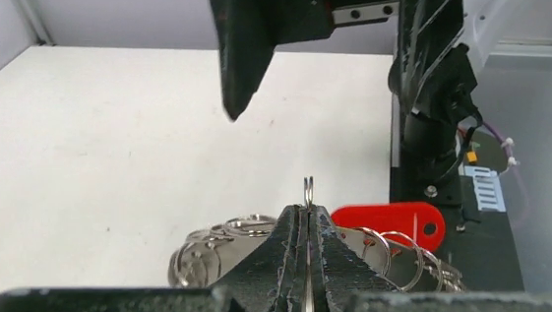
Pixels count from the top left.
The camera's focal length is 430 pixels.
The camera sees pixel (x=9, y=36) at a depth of 83 centimeters.
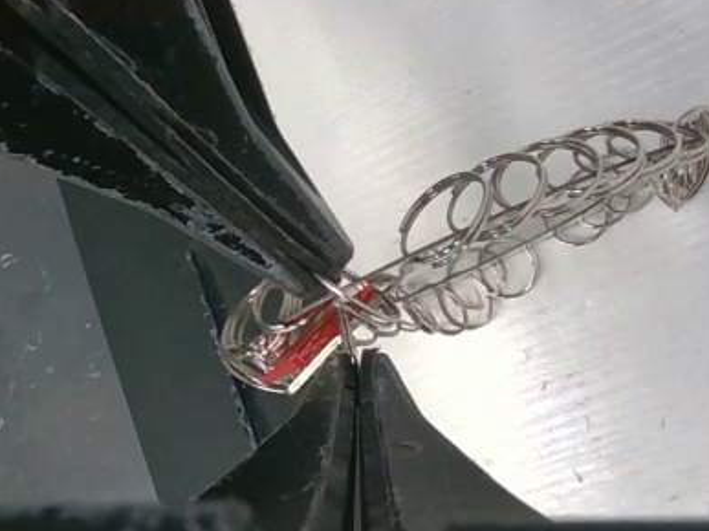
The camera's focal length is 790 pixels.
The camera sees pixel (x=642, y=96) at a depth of 27 centimeters.
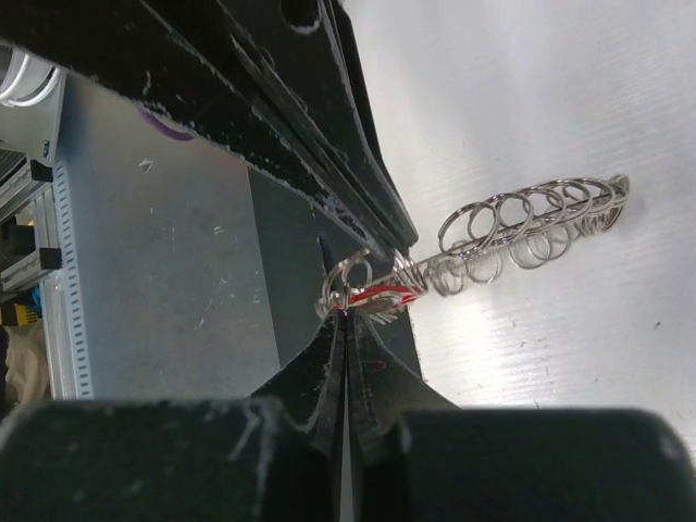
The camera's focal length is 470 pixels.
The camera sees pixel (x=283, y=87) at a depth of 10 centimeters.
